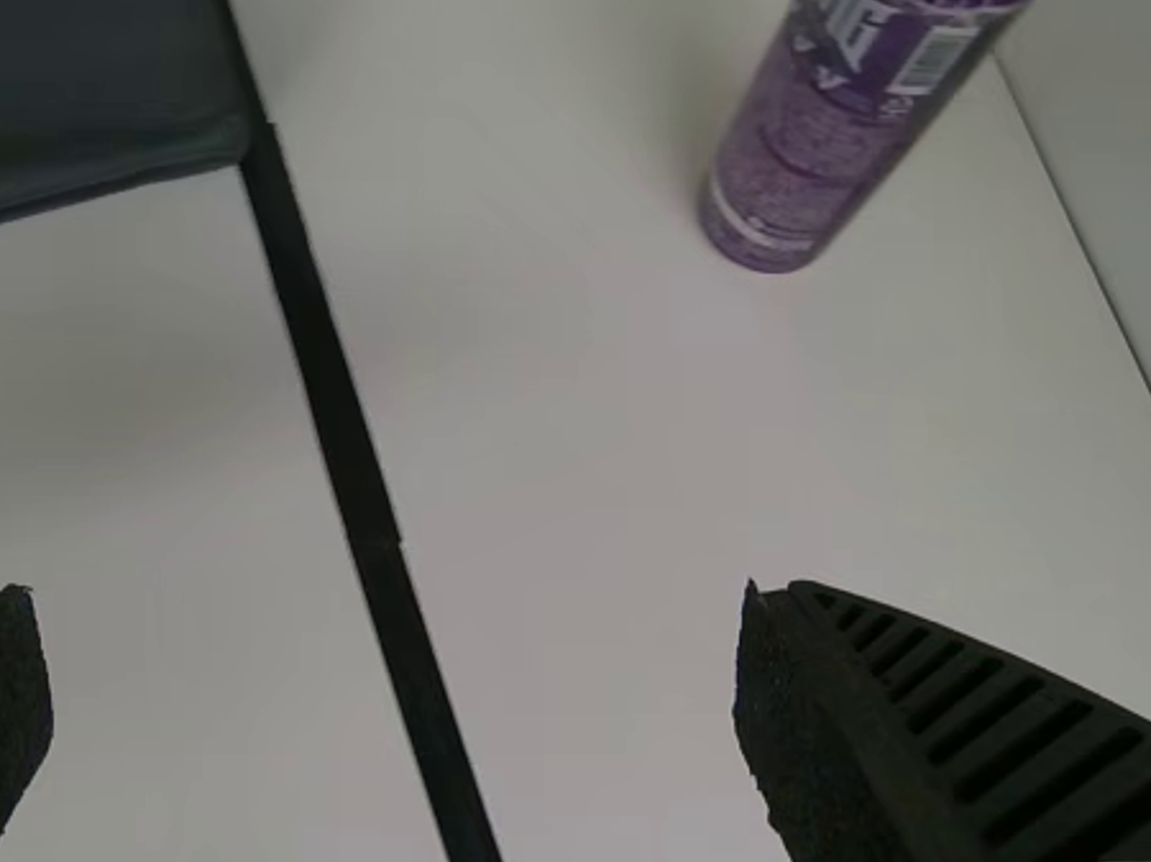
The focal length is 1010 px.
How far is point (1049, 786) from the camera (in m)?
0.078
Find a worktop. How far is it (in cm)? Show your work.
Position in the image: (543, 420)
Opposite edges: (422, 597), (1134, 363)
Size in pixels = √((1134 - 422)² + (597 - 363)²) = 749 px
Physical size ≈ 29.7 cm
Depth = focal length · physical size / size in pixels = 1010 · 29.7 / 749 = 40.0 cm
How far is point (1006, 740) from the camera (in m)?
0.082
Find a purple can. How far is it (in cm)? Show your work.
Position in the image: (827, 131)
Opposite edges: (788, 9), (928, 124)
Size in pixels = √((928 - 788)² + (124 - 9)²) = 181 px
Physical size ≈ 5.6 cm
Depth = focal length · physical size / size in pixels = 1010 · 5.6 / 181 = 31.2 cm
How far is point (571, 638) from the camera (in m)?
0.361
